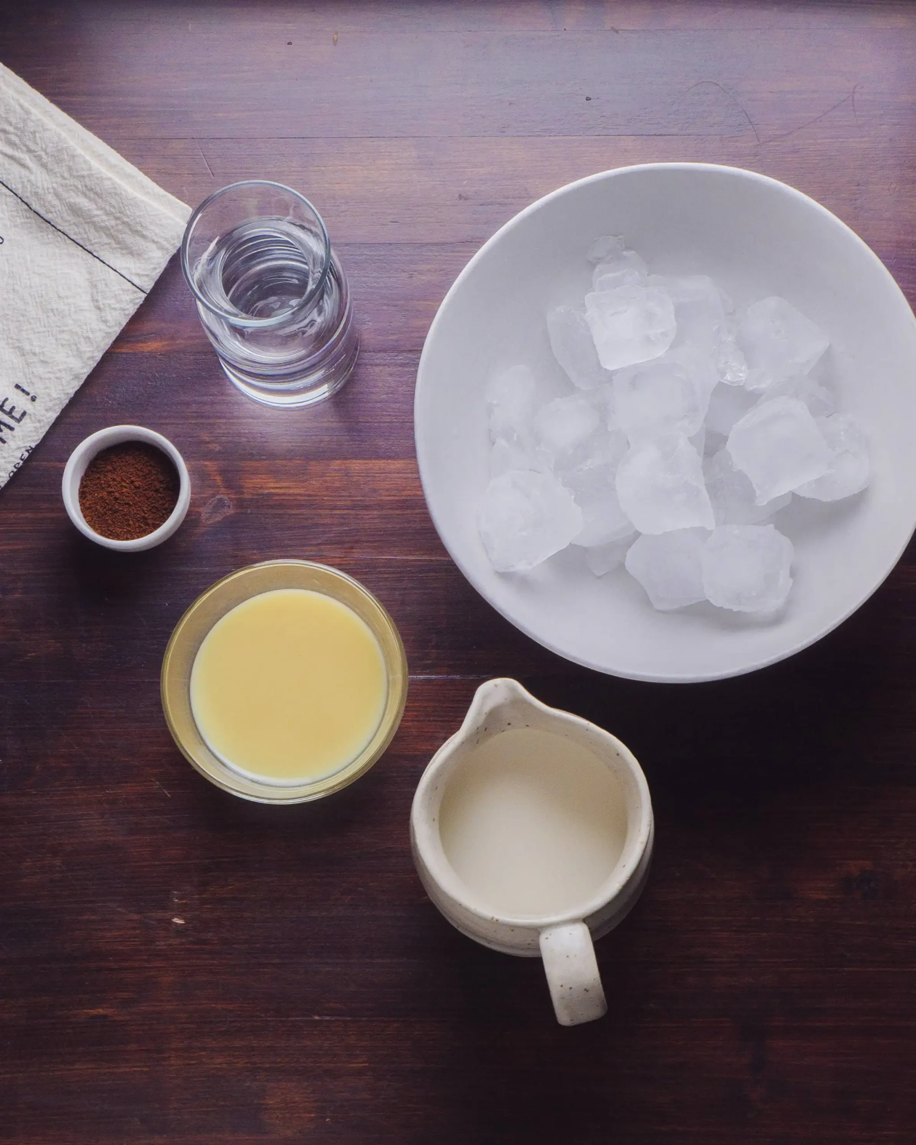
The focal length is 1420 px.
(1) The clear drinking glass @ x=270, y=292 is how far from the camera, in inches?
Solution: I'd estimate 21.9 in.
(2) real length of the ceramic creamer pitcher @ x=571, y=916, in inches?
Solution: Probably 4.5 in.
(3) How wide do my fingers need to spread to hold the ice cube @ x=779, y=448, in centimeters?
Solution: I'd put it at 3.2 cm.
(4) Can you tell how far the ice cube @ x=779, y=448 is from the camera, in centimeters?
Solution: Estimated at 48.9 cm.
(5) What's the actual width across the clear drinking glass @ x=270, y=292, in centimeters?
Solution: 5.6 cm
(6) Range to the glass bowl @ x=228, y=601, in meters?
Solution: Close to 0.526 m.
